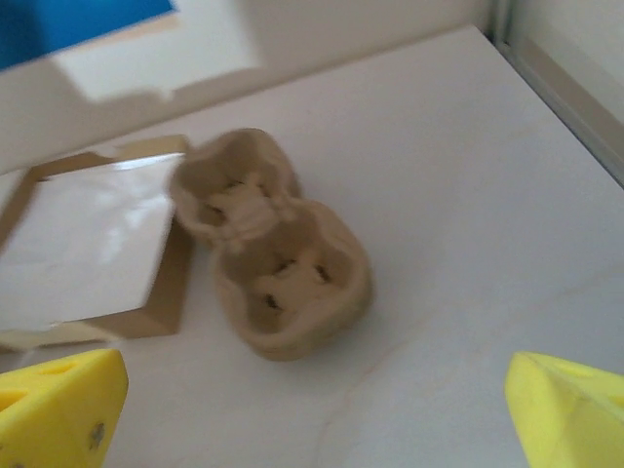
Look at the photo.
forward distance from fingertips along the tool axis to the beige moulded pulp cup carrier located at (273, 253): 0.197 metres
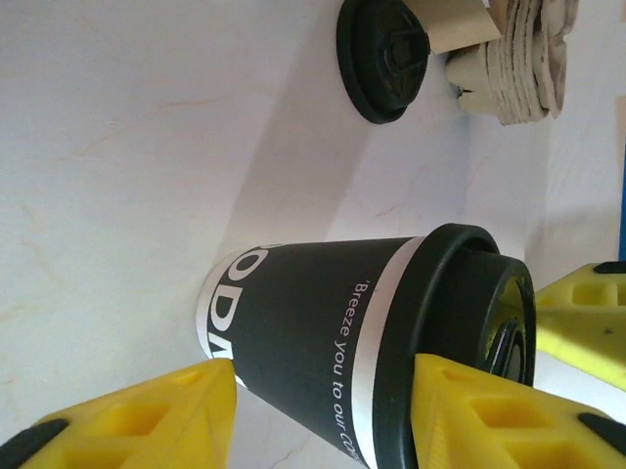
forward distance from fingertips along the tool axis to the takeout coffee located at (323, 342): 0.017 metres
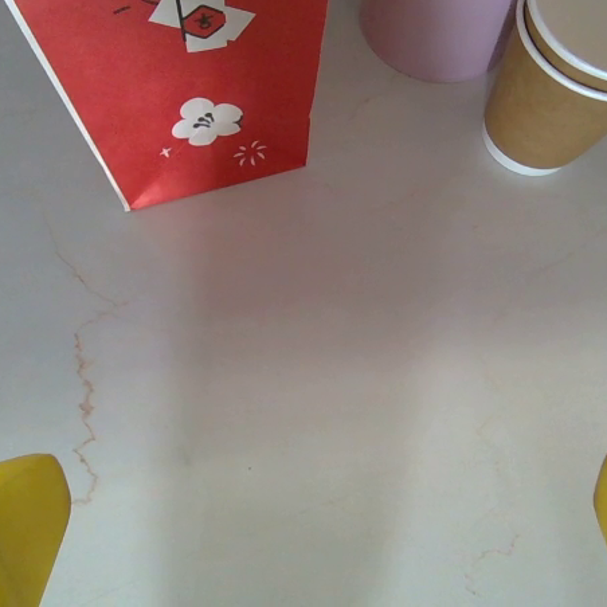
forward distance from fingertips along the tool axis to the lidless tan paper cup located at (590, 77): 0.181 metres
